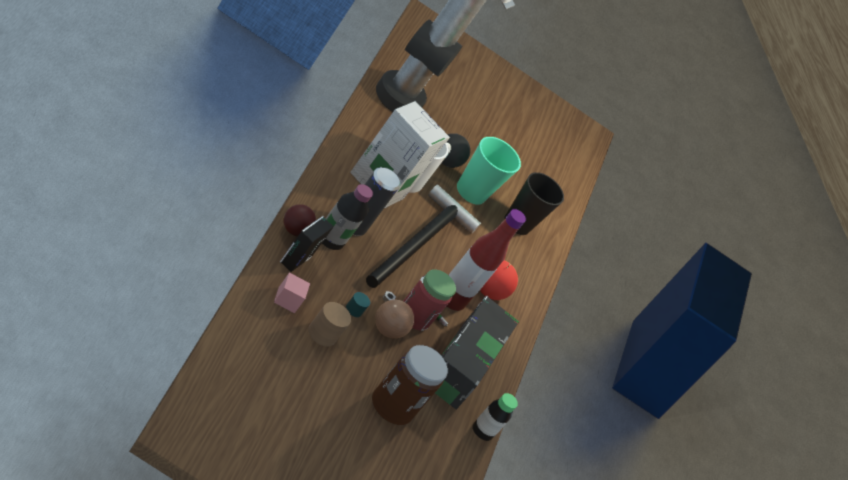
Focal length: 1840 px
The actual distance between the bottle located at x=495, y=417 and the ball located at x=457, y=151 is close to 0.65 metres.
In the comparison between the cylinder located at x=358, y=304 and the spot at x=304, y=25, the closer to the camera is the cylinder located at x=358, y=304.
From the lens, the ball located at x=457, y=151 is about 3.52 metres away.
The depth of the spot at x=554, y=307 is 4.79 metres.
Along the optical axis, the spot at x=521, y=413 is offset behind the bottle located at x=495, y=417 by 1.37 metres.
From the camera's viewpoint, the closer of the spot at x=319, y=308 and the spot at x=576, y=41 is the spot at x=319, y=308.
